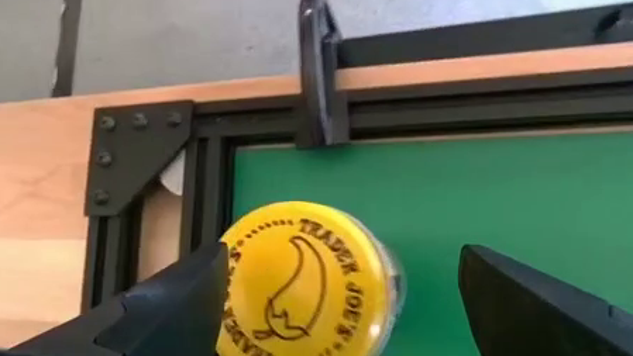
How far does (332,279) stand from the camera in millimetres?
112

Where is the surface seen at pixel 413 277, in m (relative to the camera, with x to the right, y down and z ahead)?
(0.044, 0.046, 0.211)

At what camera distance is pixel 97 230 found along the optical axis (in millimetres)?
232

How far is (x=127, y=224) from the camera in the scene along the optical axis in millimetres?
236

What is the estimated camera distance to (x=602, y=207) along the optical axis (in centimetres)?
19.9

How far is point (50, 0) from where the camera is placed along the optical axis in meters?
1.435

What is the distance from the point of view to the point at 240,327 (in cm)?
11.4

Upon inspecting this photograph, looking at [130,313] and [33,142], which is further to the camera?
[33,142]

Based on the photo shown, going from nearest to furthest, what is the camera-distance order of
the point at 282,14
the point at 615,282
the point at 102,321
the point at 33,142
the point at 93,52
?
the point at 102,321 < the point at 615,282 < the point at 33,142 < the point at 282,14 < the point at 93,52

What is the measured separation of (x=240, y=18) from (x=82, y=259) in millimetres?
1116

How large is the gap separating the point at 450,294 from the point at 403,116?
3.27 inches

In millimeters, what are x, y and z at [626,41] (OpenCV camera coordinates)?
(140, -62, 213)

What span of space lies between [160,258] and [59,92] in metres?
1.350

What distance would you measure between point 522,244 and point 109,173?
20.4cm

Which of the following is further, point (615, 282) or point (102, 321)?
point (615, 282)

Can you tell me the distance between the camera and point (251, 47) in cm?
122.9

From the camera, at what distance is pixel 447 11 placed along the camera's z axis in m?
1.123

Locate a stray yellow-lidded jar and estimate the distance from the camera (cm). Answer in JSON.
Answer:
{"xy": [300, 299], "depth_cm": 11.2}
